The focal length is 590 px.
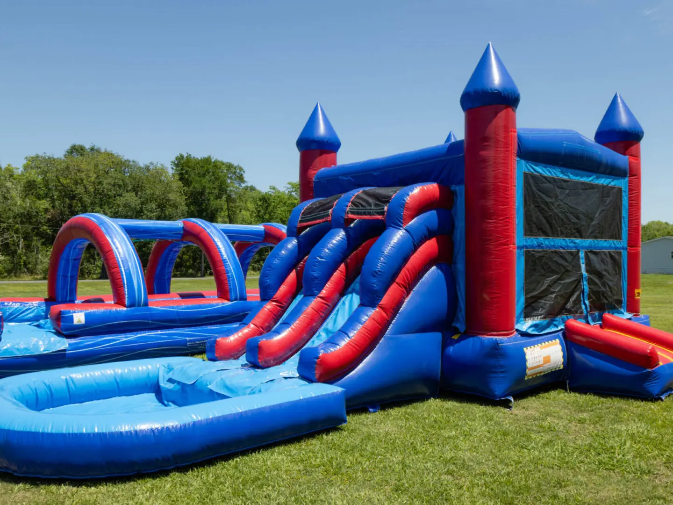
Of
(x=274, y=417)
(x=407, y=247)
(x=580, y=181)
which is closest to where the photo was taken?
(x=274, y=417)

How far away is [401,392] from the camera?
5500 millimetres

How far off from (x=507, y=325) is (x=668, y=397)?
1.80 meters

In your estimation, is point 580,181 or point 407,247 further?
point 580,181

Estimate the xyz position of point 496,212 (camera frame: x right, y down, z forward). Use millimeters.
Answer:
(1548, -382, 5712)

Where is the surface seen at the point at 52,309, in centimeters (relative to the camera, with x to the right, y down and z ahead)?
(-377, 76, 780)

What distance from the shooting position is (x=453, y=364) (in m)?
5.77

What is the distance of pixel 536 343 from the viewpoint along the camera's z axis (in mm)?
5886

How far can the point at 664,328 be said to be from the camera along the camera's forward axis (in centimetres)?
1097

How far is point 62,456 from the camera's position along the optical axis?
12.0ft

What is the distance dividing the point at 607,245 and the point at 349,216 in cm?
322

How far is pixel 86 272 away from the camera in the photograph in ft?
106

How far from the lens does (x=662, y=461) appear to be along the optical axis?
13.4 ft

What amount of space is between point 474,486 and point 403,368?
1.85 metres

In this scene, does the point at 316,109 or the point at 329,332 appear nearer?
the point at 329,332

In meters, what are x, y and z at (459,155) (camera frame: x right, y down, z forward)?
(1.28, -1.01, 6.18)

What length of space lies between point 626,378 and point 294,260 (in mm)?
3699

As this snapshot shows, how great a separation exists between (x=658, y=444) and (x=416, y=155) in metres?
3.69

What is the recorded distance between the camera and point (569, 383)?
6186 millimetres

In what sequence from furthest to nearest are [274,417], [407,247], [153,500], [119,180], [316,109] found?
1. [119,180]
2. [316,109]
3. [407,247]
4. [274,417]
5. [153,500]

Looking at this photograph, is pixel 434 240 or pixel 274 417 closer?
pixel 274 417

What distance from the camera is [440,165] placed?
6.37 m

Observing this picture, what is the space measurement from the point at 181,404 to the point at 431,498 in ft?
8.99
